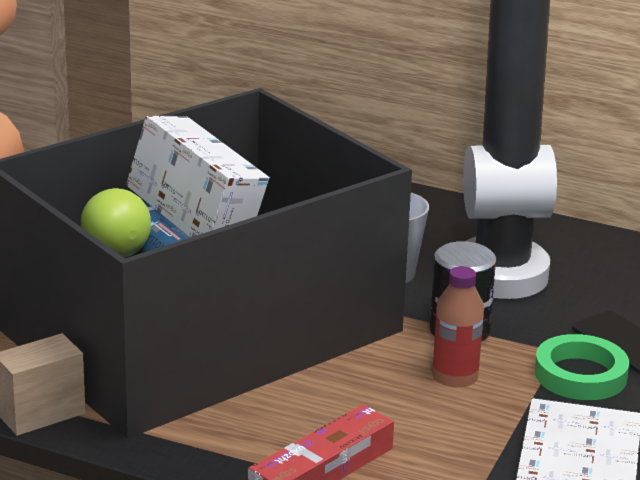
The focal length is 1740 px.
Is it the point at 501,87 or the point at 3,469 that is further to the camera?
the point at 3,469

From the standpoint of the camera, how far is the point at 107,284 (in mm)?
1856

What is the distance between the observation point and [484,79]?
2.399 m

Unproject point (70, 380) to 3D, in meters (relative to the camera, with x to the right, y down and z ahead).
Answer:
(-0.277, 0.156, 1.929)

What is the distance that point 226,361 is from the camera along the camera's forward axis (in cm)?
196.8

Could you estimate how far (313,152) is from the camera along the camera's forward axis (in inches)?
85.63

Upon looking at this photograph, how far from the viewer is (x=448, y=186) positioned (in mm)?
2494

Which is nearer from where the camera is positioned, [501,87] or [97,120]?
[501,87]

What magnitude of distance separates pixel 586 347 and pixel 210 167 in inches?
19.84

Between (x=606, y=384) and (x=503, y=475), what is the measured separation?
0.207 meters

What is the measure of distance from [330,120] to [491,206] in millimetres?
434

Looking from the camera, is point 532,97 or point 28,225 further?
point 532,97

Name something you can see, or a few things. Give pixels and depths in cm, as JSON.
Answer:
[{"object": "box", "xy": [193, 176], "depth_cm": 200.2}, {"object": "block", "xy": [41, 384], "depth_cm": 190.9}]

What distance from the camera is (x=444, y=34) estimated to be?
239.6 cm

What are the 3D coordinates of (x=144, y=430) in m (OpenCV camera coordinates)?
(-0.195, 0.211, 1.929)

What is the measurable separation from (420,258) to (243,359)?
1.343 ft

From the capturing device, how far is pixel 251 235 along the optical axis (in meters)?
1.917

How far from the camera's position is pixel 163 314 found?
1.880 meters
